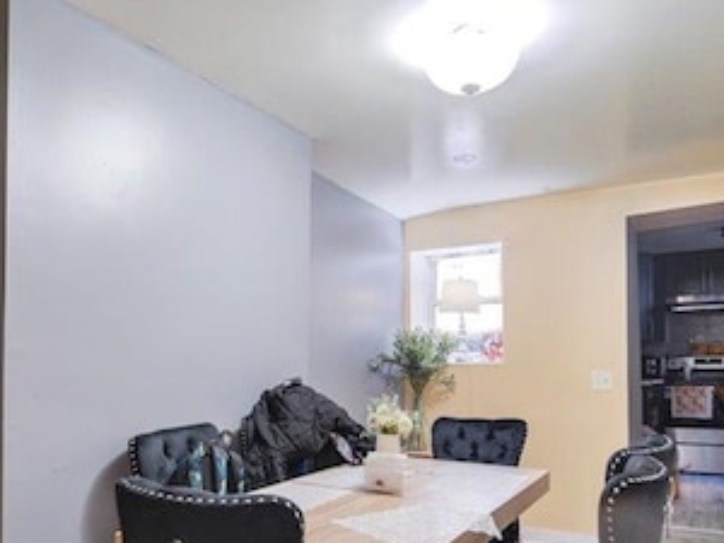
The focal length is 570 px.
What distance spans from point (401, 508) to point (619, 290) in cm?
295

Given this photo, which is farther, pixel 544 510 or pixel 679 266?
pixel 679 266

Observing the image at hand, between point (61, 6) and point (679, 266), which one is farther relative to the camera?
point (679, 266)

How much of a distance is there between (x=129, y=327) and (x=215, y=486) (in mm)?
705

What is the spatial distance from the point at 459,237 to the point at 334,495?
127 inches

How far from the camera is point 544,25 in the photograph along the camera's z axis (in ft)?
7.60

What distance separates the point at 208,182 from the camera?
266cm

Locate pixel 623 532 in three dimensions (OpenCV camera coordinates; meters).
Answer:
(0.60, 0.60, 1.26)

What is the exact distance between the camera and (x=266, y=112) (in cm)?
307

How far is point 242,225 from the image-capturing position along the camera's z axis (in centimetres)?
286

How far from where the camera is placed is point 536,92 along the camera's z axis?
2.87 metres

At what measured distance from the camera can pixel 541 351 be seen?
14.5 feet

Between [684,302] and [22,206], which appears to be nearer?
[22,206]

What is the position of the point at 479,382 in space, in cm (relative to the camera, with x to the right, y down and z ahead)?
(95, 93, 461)

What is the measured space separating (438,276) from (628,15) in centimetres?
314

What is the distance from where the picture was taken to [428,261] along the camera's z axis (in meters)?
5.22

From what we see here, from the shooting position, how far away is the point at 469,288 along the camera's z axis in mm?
4791

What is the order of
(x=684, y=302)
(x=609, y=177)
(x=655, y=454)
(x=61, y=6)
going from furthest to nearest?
(x=684, y=302), (x=609, y=177), (x=61, y=6), (x=655, y=454)

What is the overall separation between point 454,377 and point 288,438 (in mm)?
2336

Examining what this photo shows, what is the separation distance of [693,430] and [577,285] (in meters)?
3.28

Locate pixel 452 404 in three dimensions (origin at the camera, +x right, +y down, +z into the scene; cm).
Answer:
(75, 114, 471)

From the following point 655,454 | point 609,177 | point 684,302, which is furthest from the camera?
point 684,302

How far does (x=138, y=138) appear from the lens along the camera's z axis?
92.2 inches
